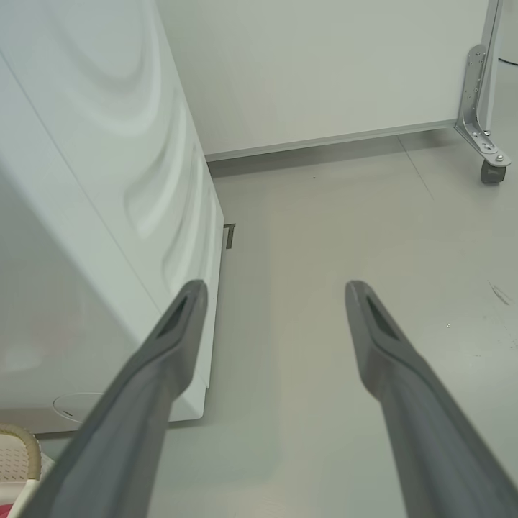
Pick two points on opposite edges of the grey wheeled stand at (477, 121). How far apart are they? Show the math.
True size ≈ 25.5 cm
Edge pixels: (466, 67), (491, 184)
Size in pixels = √((491 − 466)² + (184 − 67)²) = 120 px
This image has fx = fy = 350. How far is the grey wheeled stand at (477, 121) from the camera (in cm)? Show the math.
Depth = focal length × true size / size in pixels = 350 × 25.5 / 120 = 74.4 cm
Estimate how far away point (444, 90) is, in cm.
76.3
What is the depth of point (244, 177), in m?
0.95
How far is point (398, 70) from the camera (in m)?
0.73
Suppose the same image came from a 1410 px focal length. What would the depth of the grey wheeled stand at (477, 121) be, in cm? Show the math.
Depth = focal length × true size / size in pixels = 1410 × 25.5 / 120 = 299.6 cm
